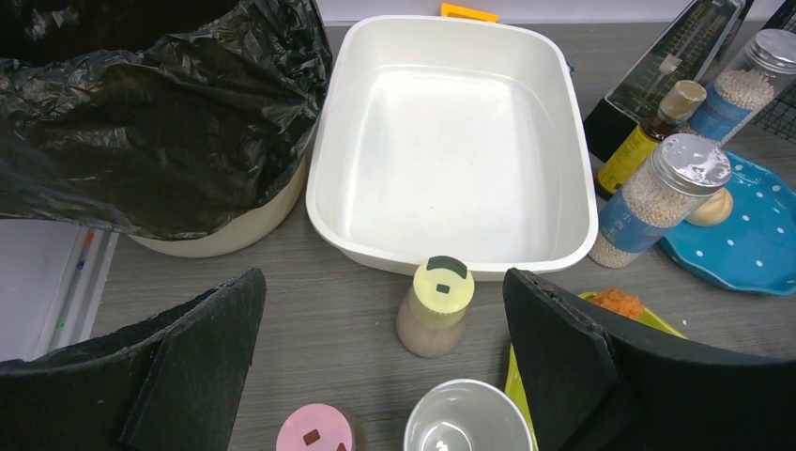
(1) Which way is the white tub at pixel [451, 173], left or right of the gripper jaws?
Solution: right
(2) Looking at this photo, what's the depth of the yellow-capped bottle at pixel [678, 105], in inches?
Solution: 14.6
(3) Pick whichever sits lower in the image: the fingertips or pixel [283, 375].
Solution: pixel [283, 375]
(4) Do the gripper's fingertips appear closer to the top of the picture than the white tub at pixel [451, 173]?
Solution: no
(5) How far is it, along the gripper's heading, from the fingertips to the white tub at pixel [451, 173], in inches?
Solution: 11.2
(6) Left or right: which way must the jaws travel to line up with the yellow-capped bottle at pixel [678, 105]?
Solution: right
